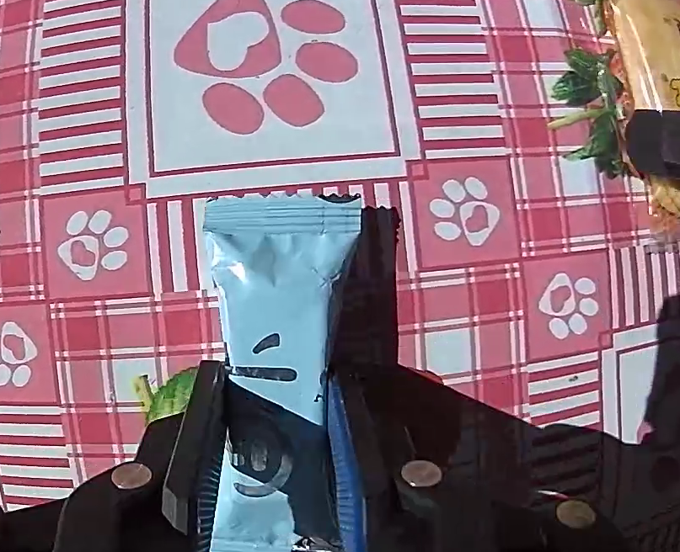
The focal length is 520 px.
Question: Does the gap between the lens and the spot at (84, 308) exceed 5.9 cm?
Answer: Yes.

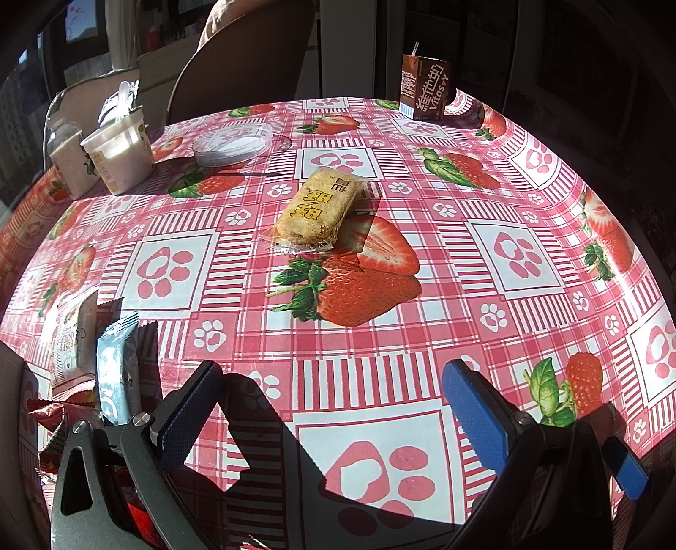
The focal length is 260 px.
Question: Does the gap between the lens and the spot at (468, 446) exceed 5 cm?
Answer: Yes.

